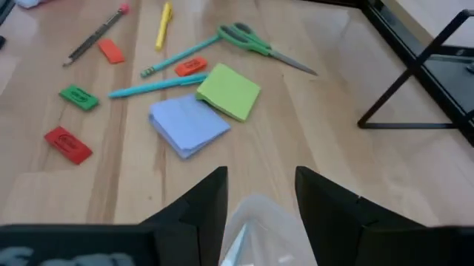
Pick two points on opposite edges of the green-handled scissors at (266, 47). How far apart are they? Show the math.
Real size ≈ 18.7 cm
Edge pixels: (221, 25), (316, 72)
Size in pixels = √((316 - 221)² + (72 - 25)²) = 106 px
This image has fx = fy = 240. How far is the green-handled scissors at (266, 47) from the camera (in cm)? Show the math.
Depth = focal length × real size / size in pixels = 240 × 18.7 / 106 = 42.3 cm
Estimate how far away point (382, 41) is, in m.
0.54
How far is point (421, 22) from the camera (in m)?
0.27
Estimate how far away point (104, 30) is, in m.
0.38
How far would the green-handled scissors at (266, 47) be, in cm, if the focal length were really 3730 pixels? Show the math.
Depth = focal length × real size / size in pixels = 3730 × 18.7 / 106 = 658.0 cm
